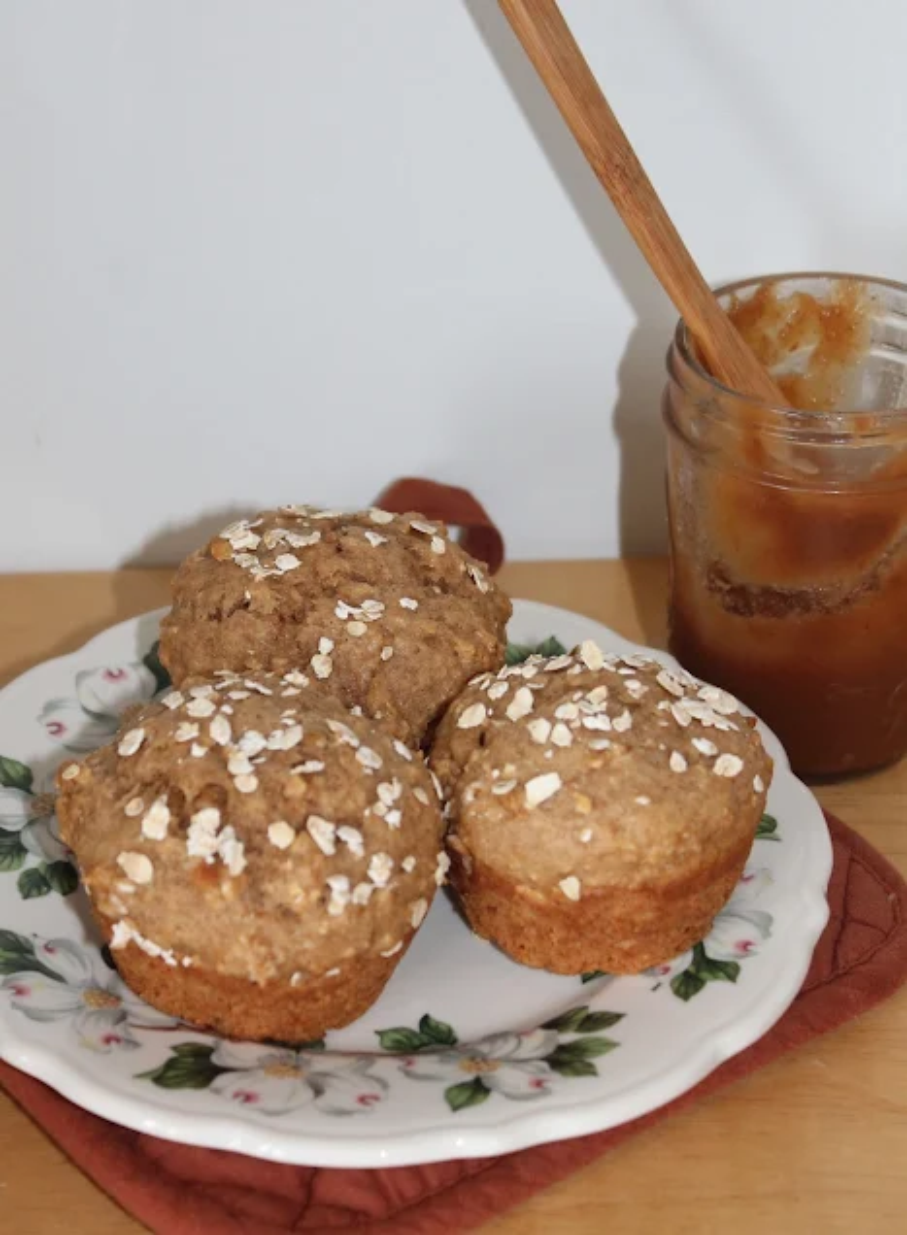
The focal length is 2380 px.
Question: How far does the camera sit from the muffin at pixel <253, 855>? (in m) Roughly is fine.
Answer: 0.44

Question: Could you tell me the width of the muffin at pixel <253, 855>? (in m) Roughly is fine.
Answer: 0.07

